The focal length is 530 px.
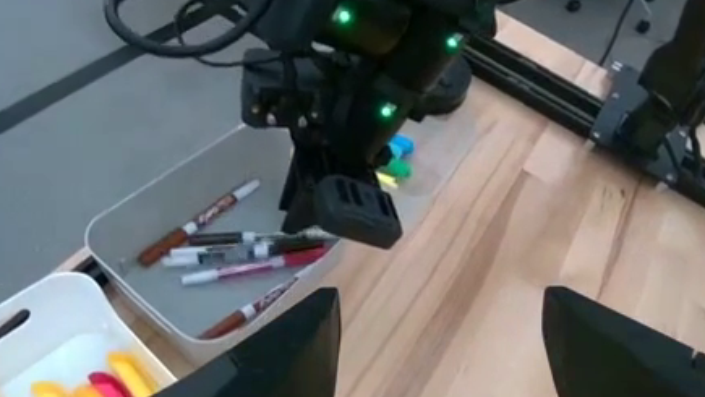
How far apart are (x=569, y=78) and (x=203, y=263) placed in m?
0.583

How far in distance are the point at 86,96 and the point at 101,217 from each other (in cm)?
148.4

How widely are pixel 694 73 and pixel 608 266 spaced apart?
0.758 ft

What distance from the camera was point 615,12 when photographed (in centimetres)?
280.1

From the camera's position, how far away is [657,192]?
25.76 inches

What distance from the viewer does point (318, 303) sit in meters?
0.097

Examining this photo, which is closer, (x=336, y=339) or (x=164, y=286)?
(x=336, y=339)

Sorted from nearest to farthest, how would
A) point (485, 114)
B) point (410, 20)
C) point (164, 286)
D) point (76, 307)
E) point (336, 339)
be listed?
point (336, 339) → point (410, 20) → point (76, 307) → point (164, 286) → point (485, 114)

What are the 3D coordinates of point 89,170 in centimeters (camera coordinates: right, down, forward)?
(-73.1, -7.5, 153.7)

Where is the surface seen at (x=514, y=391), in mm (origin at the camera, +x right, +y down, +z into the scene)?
(147, 175, 456)

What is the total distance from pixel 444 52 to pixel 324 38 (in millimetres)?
78

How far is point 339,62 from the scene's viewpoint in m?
0.332

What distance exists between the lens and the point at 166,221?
47.4 centimetres

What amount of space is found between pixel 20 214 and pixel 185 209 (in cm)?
116.2

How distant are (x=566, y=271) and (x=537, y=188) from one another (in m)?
0.114

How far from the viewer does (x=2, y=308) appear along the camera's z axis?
1.166 ft

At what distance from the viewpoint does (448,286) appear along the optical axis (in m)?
0.515

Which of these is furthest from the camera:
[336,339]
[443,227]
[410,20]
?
[443,227]

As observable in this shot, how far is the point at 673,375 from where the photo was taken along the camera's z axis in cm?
6.4

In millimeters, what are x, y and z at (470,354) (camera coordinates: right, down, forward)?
(110, 144, 472)

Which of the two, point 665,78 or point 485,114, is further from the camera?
point 485,114

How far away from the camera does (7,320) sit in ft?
1.196
